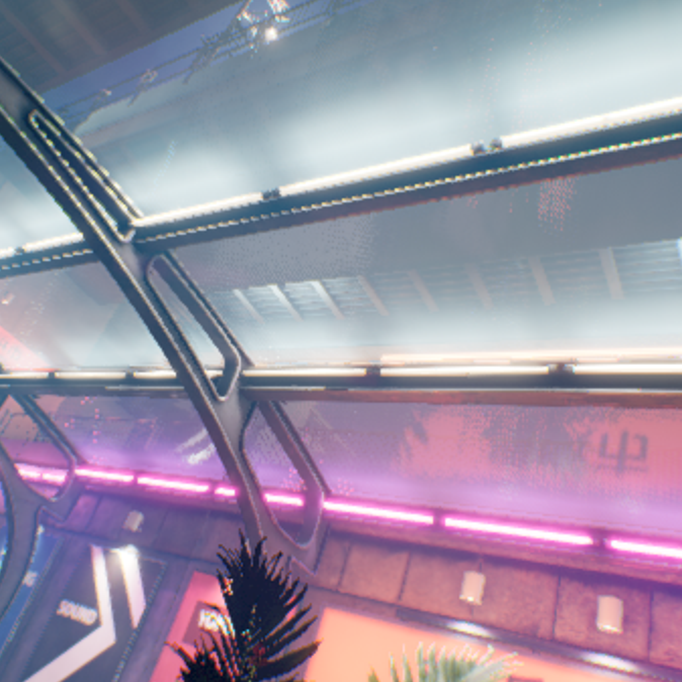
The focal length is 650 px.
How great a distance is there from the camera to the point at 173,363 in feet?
29.0

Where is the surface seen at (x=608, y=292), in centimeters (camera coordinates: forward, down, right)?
(1855, -134, 710)

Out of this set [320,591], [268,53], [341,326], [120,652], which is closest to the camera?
[320,591]

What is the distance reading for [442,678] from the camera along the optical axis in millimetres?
4958

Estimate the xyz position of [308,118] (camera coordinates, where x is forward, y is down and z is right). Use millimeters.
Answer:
(16892, -5847, -938)

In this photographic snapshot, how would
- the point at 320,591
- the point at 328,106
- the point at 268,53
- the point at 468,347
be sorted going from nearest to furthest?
the point at 320,591 → the point at 328,106 → the point at 268,53 → the point at 468,347

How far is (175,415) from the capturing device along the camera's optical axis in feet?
101

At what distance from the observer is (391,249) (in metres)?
17.6

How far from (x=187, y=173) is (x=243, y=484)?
1246 centimetres

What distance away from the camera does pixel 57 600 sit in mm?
14423

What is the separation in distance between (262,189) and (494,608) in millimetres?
13436

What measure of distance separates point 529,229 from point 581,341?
4.39 meters

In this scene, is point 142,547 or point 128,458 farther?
point 128,458

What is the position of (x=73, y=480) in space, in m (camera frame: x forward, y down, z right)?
(15.20, 3.41, -6.57)

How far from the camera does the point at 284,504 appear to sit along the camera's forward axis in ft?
39.6

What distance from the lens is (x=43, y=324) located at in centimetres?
2276

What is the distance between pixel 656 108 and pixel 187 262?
1741cm

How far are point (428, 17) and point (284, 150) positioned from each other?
5048 mm

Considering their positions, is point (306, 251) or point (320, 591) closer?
point (320, 591)

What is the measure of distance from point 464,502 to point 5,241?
59.8 ft

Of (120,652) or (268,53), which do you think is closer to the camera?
(120,652)

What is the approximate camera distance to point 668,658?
29.9ft

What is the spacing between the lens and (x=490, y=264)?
19.4m
